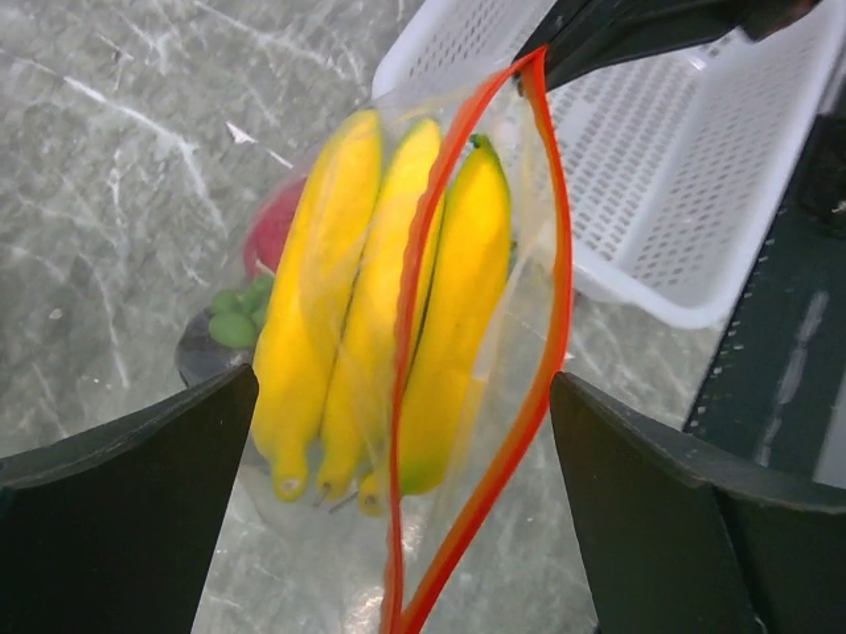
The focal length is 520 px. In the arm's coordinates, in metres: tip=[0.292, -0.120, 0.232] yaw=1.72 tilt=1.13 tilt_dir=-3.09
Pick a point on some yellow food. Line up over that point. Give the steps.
Yellow food: at (473, 245)
Going straight down, the gripper lands at: (353, 418)
Error right in the image ≈ 0.029 m
Error up in the image ≈ 0.052 m
Image right, in the arm's axes = (cos(yaw), sin(yaw)) = (cos(1.72), sin(1.72)) = (-0.149, 0.989)
Image up, in the arm's axes = (-sin(yaw), cos(yaw)) = (-0.989, -0.149)
Move = error right × image right + error up × image up = 0.029 × (-0.149, 0.989) + 0.052 × (-0.989, -0.149) = (-0.056, 0.021) m
Target = tip + move = (0.292, -0.120) + (-0.056, 0.021) = (0.236, -0.099) m
Distance to move = √((-0.056)² + 0.021²) = 0.060 m
Lined up before the move (within 0.02 m)? 0.060 ≥ 0.02, so no
